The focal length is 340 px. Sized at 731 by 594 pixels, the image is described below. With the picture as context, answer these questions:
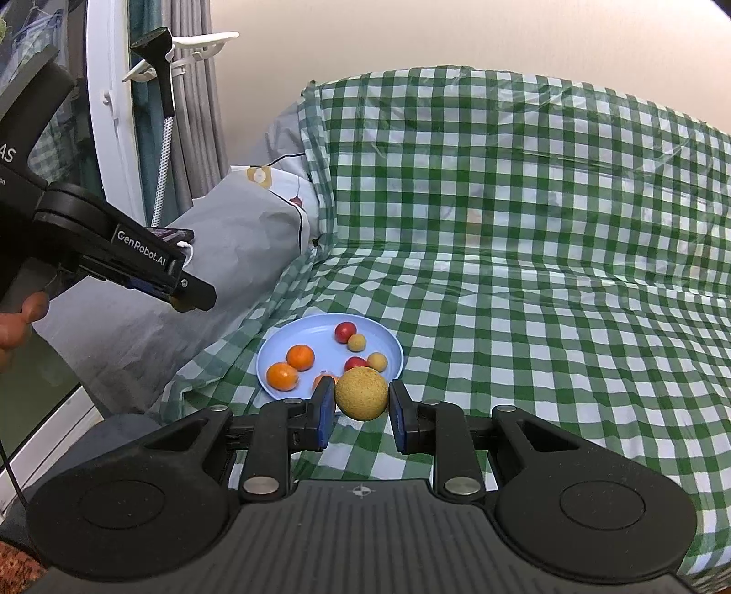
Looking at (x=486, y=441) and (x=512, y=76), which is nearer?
(x=486, y=441)

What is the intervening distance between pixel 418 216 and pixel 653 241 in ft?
1.855

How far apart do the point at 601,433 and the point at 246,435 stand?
413 millimetres

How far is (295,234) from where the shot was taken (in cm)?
68.2

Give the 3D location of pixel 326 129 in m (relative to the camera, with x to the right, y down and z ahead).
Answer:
(-0.084, -0.407, 0.714)

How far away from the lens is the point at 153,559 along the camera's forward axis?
3.3 centimetres

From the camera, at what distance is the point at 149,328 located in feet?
1.209

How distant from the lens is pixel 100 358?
30.3 cm

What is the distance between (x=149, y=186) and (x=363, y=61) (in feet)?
2.395

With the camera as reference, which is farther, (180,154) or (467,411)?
(180,154)

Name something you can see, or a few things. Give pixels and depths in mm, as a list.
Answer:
- yellow-brown round fruit [361, 393]: 130 mm
- plate [279, 343]: 480 mm

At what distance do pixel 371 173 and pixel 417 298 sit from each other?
317 mm

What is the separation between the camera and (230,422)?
8.7 cm

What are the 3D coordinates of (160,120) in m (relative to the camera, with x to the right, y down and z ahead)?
(-0.557, -0.510, 0.717)

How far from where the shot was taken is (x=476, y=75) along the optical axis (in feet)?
1.941

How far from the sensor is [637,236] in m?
0.570

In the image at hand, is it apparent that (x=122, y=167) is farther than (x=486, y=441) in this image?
Yes

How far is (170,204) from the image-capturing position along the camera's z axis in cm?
85.3
